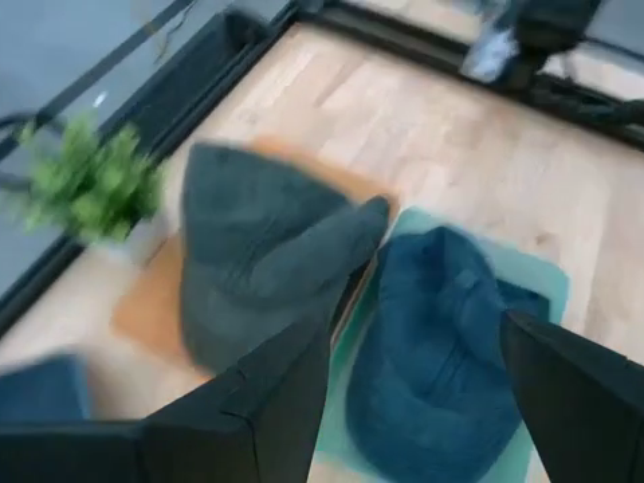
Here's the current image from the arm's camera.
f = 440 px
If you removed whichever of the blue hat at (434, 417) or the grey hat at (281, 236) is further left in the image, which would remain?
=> the blue hat
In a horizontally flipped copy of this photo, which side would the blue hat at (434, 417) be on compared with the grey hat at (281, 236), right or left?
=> left
